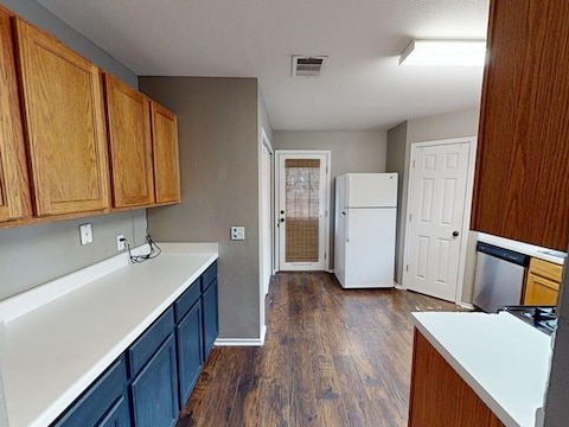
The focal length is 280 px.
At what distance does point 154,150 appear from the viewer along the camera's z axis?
1969 millimetres

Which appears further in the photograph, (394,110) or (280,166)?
(280,166)

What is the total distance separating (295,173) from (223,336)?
2.64 metres

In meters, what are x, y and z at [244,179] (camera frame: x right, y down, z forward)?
(-0.33, -0.29, 2.38)

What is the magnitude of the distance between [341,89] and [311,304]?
241 centimetres

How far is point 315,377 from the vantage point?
2127 millimetres

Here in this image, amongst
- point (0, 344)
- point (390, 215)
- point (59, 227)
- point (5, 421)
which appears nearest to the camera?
point (5, 421)

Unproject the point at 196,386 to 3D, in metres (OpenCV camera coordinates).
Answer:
(-0.64, 1.26, 2.06)

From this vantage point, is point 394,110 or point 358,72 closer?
point 358,72

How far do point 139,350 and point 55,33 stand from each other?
1667mm

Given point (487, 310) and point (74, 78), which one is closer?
point (74, 78)

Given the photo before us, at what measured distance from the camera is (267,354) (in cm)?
242

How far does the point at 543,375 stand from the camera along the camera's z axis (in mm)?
837

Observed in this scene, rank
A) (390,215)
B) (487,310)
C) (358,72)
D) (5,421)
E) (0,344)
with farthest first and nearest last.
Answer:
(390,215), (487,310), (358,72), (0,344), (5,421)

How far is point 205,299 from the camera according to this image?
210 cm

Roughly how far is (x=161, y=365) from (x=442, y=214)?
3.26 metres

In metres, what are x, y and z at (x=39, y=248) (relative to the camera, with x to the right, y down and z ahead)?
(-1.20, 0.17, 1.42)

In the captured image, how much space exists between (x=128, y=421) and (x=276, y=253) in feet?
11.3

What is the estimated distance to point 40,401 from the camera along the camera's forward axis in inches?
30.9

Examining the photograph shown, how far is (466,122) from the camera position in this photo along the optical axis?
3.09 m

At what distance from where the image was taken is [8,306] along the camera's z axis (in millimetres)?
1253

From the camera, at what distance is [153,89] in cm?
231

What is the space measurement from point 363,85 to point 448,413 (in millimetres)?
2380
